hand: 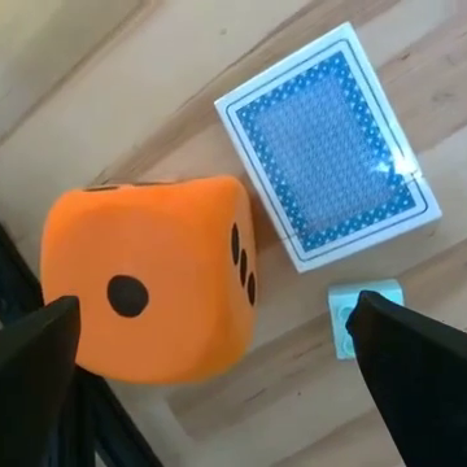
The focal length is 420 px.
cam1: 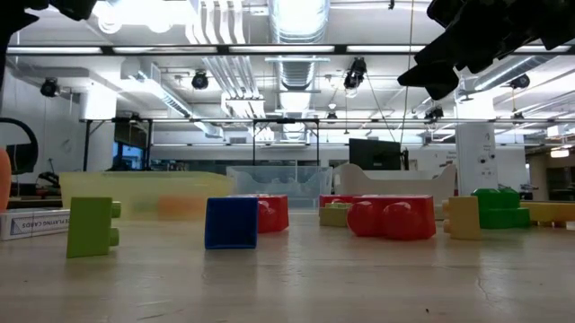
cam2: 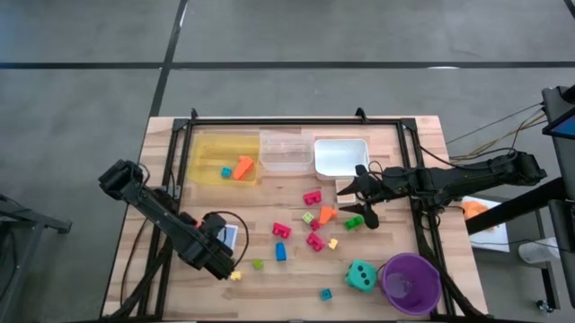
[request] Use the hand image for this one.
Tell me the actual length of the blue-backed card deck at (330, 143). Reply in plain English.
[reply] The true length of the blue-backed card deck at (330, 143), not its pixel size, is 3.6 inches.
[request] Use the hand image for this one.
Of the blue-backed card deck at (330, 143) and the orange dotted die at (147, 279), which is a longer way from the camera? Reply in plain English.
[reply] Of the blue-backed card deck at (330, 143) and the orange dotted die at (147, 279), the one farther from the camera is the blue-backed card deck.
